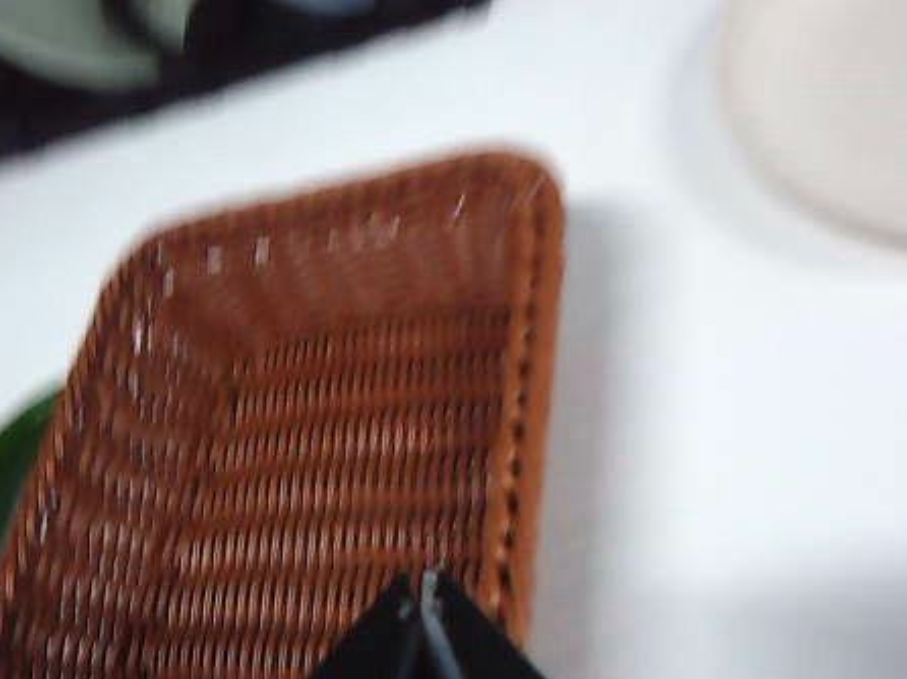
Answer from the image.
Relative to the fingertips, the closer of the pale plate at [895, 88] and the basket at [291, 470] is the basket.
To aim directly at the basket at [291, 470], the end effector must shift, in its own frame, down.
